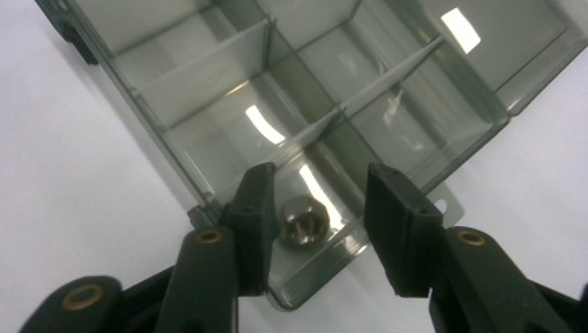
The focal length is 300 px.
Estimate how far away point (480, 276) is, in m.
0.055
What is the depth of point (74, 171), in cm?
14.1
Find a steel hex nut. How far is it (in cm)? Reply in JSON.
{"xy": [305, 226], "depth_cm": 14.3}
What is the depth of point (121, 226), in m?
0.139
